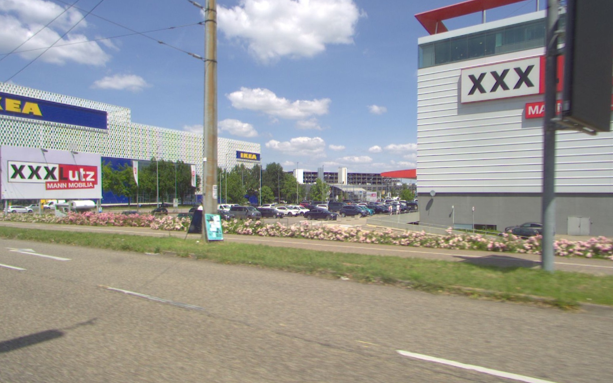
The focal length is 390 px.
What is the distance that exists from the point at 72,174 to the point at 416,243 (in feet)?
113

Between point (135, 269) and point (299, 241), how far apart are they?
257 inches

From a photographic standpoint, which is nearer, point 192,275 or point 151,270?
point 192,275

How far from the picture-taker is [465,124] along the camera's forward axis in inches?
2051

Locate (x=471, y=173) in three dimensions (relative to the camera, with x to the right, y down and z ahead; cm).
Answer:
(2215, -230, 5163)

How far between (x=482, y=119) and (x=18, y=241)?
50915 millimetres

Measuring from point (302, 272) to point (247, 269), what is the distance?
4.61ft

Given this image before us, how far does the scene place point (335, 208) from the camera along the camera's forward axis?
76205mm

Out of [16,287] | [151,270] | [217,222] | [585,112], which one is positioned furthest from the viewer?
[217,222]

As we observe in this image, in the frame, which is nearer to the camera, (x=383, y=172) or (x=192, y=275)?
(x=192, y=275)

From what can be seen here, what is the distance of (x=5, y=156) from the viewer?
31994 mm

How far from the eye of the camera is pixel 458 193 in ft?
173

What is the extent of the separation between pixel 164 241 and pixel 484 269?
33.2 feet

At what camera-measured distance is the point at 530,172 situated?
157ft

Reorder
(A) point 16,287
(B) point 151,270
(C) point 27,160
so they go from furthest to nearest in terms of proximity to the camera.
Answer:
(C) point 27,160 > (B) point 151,270 > (A) point 16,287

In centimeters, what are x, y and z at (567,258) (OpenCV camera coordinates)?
(696, 171, 1018)

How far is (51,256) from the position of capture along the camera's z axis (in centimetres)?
1096

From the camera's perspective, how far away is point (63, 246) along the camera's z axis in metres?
13.6

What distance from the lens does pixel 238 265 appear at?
9.66 meters

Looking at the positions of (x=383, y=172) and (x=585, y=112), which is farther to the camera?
(x=383, y=172)

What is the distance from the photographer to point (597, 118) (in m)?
6.81

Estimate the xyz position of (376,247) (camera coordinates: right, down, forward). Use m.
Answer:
(2.30, 1.76, 12.62)

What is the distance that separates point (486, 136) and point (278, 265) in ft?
161
